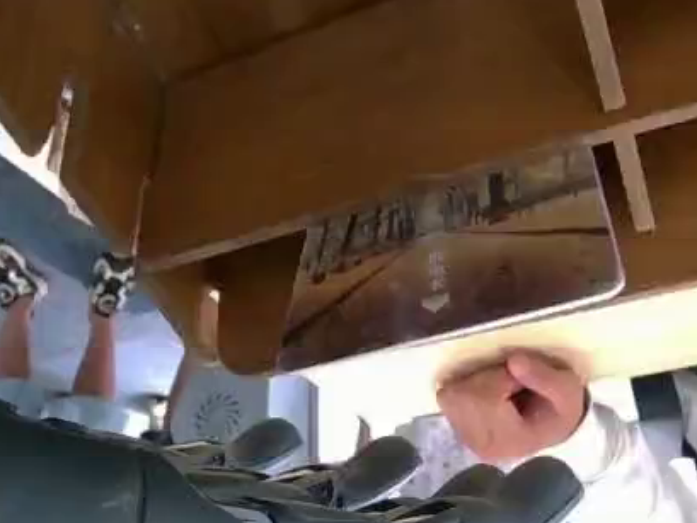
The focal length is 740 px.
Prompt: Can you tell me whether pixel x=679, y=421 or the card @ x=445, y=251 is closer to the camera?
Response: card @ x=445, y=251

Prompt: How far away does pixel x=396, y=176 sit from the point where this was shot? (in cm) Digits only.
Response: 14.3

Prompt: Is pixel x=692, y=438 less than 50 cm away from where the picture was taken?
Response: no

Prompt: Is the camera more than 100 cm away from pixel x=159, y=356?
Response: yes

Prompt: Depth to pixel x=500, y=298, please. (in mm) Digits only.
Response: 112

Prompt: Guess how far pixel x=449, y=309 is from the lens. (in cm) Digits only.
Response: 11.5

